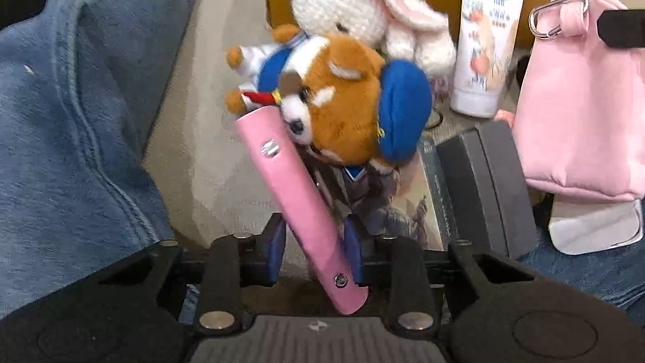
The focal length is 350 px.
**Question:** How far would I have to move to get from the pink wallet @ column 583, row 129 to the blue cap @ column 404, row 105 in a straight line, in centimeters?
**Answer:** As the crow flies, the pink wallet @ column 583, row 129 to the blue cap @ column 404, row 105 is 10.1 cm.

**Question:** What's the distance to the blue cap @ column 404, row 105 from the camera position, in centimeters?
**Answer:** Relative to the camera, the blue cap @ column 404, row 105 sits at a depth of 15.0 cm.

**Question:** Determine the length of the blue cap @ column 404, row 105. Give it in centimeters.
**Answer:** Along its longest axis, the blue cap @ column 404, row 105 measures 4.7 cm.

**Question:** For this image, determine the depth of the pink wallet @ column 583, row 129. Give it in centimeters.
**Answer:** In camera coordinates, the pink wallet @ column 583, row 129 has a depth of 14.1 cm.

